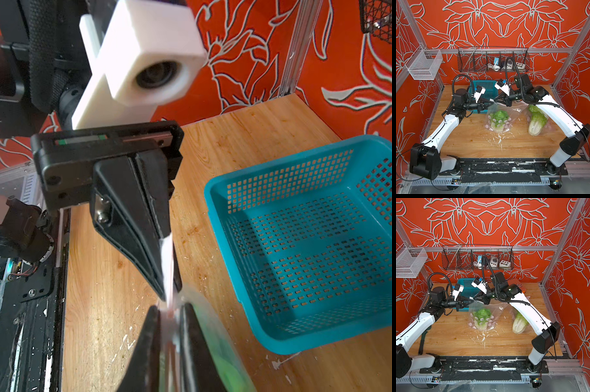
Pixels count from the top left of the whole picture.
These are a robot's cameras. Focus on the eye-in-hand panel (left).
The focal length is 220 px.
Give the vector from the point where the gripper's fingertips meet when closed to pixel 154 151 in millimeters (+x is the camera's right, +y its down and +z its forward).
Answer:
(-16, -75, 40)

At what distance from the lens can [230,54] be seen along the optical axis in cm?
61.5

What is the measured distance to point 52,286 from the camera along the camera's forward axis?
1.417ft

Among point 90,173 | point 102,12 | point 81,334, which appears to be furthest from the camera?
point 81,334

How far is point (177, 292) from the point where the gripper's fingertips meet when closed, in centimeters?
1.0

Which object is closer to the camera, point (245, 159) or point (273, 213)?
point (273, 213)

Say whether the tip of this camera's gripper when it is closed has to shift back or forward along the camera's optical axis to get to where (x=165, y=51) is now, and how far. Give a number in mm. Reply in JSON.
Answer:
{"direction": "back", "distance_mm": 23}

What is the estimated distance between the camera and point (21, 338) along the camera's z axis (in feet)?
1.257

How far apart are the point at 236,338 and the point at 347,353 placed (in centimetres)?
16.1

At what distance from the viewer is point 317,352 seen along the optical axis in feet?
1.205

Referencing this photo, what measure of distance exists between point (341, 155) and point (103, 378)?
0.568 metres

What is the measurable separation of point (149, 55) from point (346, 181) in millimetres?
554

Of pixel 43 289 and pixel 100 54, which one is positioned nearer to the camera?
pixel 100 54

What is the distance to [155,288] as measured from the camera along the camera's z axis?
0.124 meters

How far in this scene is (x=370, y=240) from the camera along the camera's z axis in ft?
1.502

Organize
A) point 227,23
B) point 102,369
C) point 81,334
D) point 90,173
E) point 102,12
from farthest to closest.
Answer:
point 227,23
point 81,334
point 102,369
point 90,173
point 102,12

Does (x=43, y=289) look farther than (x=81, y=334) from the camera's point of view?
Yes

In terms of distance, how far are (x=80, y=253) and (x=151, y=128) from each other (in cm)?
42.7

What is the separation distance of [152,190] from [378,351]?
1.439 ft

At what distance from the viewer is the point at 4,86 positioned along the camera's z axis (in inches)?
6.22

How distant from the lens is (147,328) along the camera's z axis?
7.7 centimetres

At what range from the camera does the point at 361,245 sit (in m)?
0.450

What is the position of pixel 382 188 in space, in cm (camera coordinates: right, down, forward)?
(34.5, -1.5, 45.7)

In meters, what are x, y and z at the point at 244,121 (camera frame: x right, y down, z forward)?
(0.138, -0.207, 0.665)

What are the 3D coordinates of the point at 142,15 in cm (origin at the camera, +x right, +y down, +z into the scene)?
(-1.8, -5.7, 7.1)

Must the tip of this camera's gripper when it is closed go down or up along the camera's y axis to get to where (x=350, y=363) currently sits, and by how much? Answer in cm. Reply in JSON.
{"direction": "down", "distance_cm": 18.2}

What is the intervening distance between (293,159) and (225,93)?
36.4 centimetres
